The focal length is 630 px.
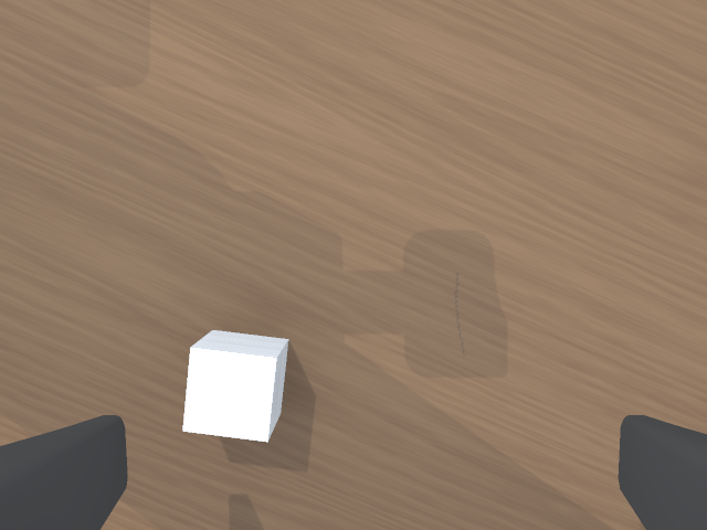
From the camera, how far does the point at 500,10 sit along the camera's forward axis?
0.178m

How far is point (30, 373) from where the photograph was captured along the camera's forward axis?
19.3 cm

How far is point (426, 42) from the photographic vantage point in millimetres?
180

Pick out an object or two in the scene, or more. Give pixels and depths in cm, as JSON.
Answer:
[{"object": "cube", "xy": [235, 385], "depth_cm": 16.7}]

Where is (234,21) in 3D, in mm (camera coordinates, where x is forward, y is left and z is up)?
(181, 34, 70)

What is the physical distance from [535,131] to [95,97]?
12.8 cm

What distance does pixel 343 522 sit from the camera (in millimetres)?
195

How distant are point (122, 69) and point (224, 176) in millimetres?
43

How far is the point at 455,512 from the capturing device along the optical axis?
7.60 inches

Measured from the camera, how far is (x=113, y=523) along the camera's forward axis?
197 mm

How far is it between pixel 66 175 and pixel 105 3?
5.1cm

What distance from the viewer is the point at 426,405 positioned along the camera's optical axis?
7.48 inches

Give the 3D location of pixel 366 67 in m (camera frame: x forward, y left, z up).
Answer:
(0.181, -0.004, 0.057)

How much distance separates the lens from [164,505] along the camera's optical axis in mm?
196

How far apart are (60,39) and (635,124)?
168 mm
